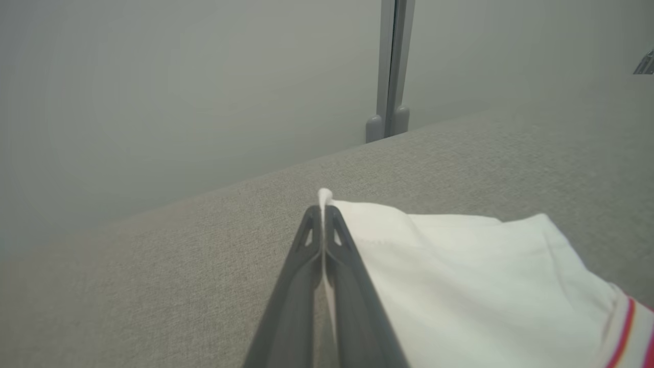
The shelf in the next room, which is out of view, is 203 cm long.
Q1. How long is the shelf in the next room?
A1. The shelf in the next room is 203 cm long.

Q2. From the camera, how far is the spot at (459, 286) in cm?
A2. 14.6cm

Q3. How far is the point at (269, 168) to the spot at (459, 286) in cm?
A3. 45.0cm

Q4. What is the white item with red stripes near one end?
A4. A piece of fabric

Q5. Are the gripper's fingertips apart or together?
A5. Together, pinching the cloth

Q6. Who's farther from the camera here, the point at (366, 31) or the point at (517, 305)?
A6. The point at (366, 31)

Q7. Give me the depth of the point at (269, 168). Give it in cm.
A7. 53.2cm

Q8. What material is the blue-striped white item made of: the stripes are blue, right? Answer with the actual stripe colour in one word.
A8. Red

